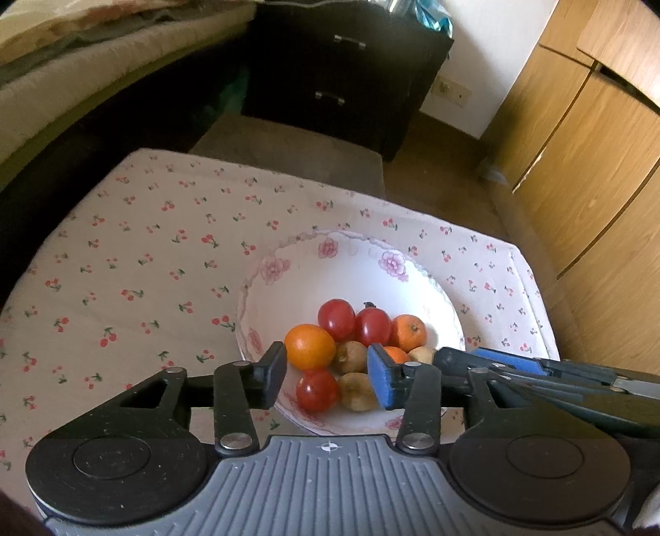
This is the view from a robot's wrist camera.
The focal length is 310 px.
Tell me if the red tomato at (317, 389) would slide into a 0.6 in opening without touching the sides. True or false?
False.
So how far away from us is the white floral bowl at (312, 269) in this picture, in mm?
272 mm.
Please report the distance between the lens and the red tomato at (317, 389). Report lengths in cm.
18.7 cm.
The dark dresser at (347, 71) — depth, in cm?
77.7 cm.
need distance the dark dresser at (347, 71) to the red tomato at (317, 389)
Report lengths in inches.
35.9 in.
